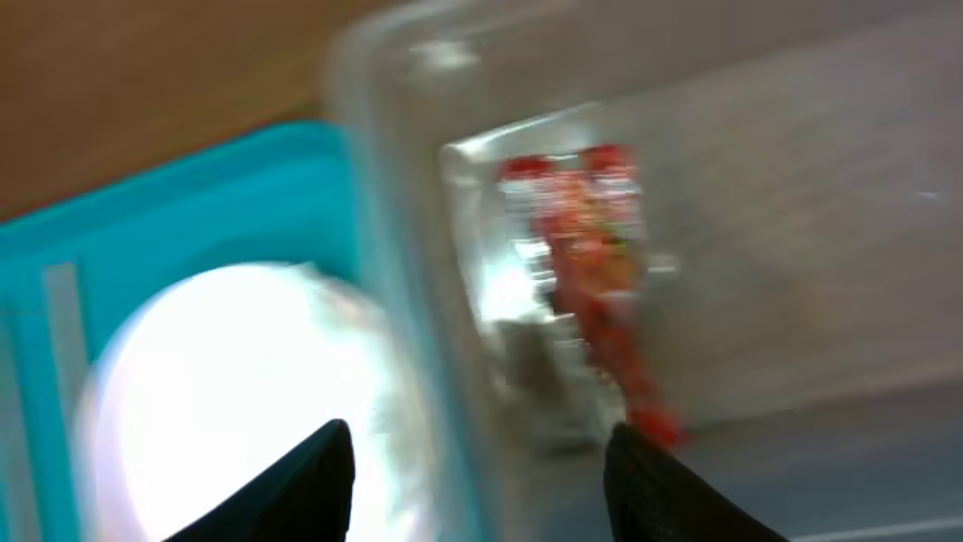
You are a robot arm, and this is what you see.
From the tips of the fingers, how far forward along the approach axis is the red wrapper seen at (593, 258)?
115 mm along the approach axis.
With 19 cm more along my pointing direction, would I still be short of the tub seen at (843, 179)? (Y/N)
N
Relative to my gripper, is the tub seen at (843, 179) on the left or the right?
My answer: right.
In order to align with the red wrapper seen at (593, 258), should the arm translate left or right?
Right, I think.
